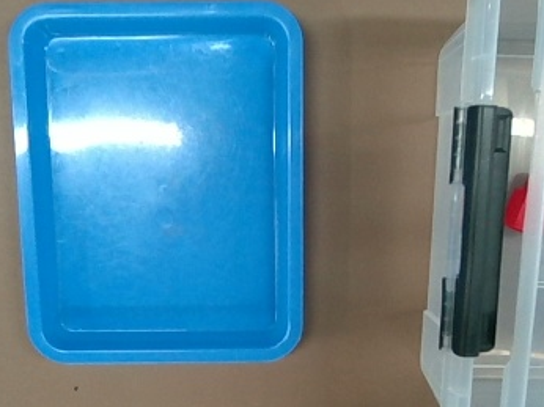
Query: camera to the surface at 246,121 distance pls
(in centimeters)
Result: 59.2 cm
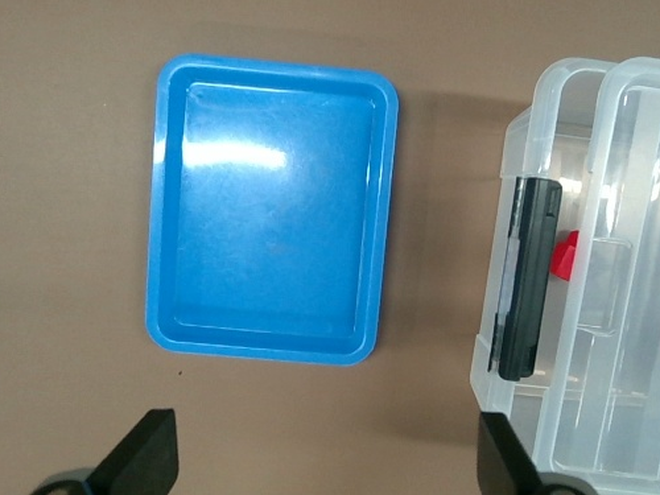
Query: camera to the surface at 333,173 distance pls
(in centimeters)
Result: 59.5 cm
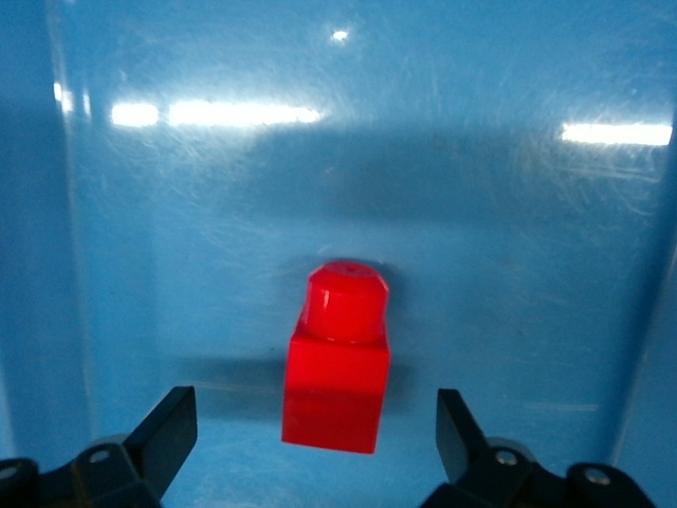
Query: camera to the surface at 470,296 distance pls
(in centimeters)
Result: 14.9 cm
